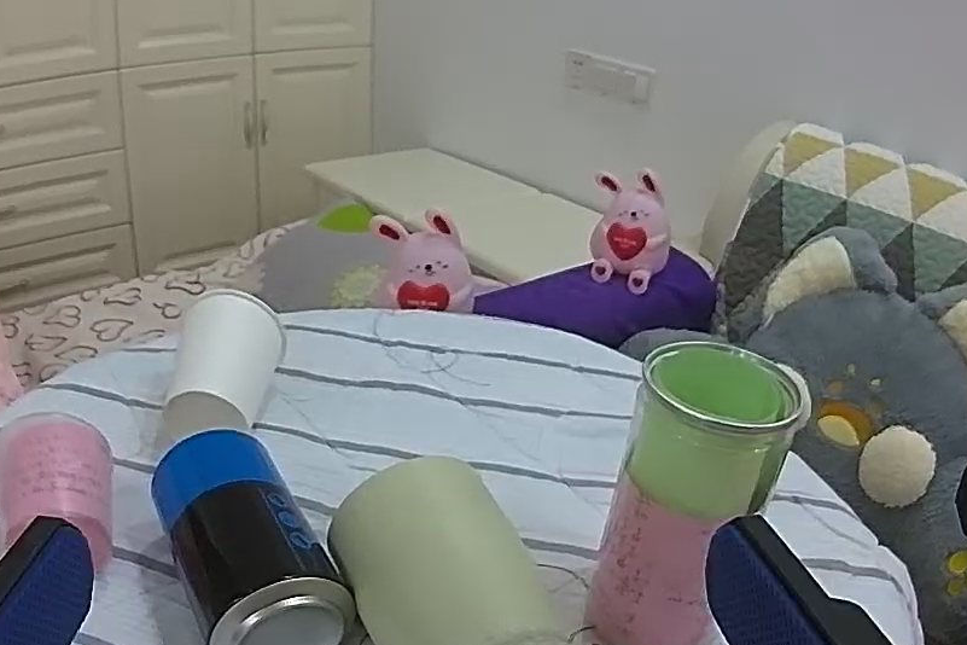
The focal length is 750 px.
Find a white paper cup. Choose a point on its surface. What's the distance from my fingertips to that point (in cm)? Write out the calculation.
Where the fingertips would meet: at (392, 502), depth ~ 13.1 cm
White paper cup: at (232, 333), depth ~ 44.5 cm
Ahead = object depth - fingertip depth = 44.5 - 13.1 = 31.4 cm
Right of the fingertips ~ -9.8 cm
Down from the fingertips ~ -1.9 cm
Straight-line distance = sqrt(ahead**2 + right**2 + down**2) = sqrt(31.4**2 + (-9.8)**2 + (-1.9)**2) = 32.9 cm
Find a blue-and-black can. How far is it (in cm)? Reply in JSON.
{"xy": [273, 600], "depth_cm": 27.1}
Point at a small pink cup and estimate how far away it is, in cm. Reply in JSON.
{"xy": [51, 464], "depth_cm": 33.1}
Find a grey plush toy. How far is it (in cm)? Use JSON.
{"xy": [916, 388], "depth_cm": 70.3}
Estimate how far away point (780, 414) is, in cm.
26.2
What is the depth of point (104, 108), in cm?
185.4
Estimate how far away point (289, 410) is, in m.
0.475
